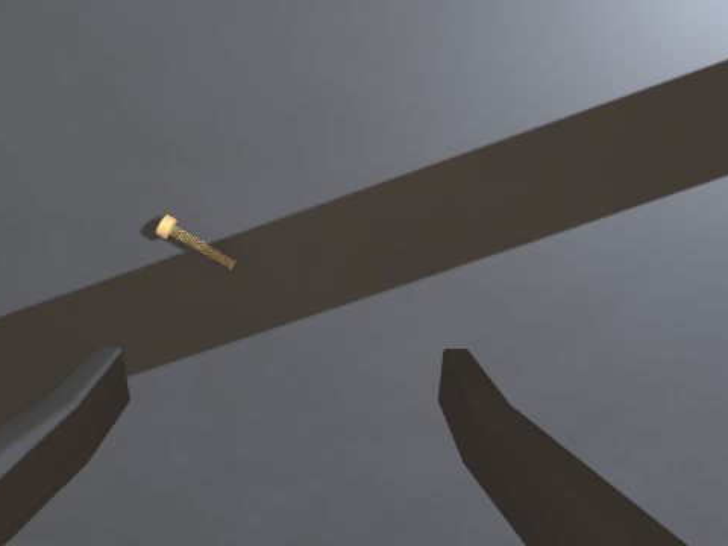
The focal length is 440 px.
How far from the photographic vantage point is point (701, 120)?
0.18m

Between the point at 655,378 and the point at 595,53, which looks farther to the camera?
the point at 655,378

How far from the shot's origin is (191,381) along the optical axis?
0.22 meters

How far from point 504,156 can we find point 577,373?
0.380ft

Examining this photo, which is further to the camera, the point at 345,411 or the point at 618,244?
the point at 345,411

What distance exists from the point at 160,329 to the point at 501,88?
7.19 inches

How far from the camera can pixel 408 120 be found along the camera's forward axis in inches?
6.99

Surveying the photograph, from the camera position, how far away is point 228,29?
16.1 centimetres

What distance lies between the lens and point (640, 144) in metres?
0.19

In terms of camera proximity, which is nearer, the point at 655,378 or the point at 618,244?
the point at 618,244

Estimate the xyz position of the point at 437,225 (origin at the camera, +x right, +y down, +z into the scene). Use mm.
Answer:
(31, -21, 195)

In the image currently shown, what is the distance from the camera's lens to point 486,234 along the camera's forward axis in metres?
0.20

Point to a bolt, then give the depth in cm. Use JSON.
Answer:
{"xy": [190, 240], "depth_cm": 18.4}

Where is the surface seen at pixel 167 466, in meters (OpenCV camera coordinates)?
(-0.111, 0.109, 0.240)

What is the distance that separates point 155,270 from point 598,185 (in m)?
0.19

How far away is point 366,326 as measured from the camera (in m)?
0.21

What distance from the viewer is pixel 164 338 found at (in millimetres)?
209

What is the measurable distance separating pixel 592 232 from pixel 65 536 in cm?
33.9
